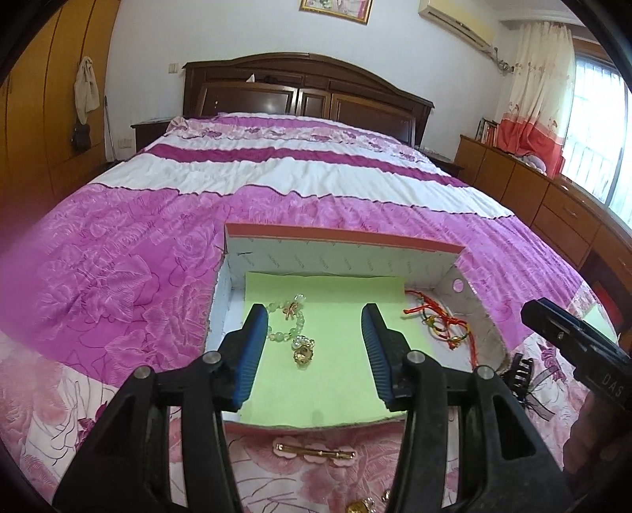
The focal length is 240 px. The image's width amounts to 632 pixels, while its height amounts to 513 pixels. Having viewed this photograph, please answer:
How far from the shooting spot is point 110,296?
0.197 m

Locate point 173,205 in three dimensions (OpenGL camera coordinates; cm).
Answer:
(-25.1, 8.5, -38.5)

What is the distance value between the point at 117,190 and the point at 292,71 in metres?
1.631

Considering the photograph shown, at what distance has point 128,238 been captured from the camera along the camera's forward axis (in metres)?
0.277

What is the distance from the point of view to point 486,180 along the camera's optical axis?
5.312 feet

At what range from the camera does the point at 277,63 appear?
1393 mm

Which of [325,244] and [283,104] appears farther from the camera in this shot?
[283,104]

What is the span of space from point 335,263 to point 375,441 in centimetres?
18.1

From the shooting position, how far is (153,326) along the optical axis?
0.195 meters

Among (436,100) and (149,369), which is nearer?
(149,369)

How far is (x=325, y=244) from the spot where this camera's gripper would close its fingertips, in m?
0.115

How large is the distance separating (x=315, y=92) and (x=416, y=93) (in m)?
0.903

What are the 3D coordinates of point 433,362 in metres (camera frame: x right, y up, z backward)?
(0.041, -0.038, -0.069)

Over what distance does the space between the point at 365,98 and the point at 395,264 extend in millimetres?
1846

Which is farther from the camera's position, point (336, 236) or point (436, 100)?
point (436, 100)

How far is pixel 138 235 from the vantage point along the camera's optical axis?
28.4cm

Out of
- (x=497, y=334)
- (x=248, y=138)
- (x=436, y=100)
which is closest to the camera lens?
(x=497, y=334)

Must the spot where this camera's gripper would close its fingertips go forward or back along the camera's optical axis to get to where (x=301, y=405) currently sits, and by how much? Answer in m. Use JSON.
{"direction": "forward", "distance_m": 0.037}

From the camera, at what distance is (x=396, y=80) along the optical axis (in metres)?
1.562

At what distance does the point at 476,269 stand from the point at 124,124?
2492 mm

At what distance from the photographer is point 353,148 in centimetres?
103.0

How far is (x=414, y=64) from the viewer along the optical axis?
1.474 metres

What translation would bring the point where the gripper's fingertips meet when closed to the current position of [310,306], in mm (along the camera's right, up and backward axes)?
(-2, -24, -125)

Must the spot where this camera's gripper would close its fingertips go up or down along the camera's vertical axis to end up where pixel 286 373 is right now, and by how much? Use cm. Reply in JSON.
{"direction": "down", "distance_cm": 7.0}

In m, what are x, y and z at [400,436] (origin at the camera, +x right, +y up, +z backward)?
(0.074, -0.155, -0.150)

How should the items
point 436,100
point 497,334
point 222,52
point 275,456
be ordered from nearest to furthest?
point 275,456, point 497,334, point 222,52, point 436,100

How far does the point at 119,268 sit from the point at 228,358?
9.73 inches
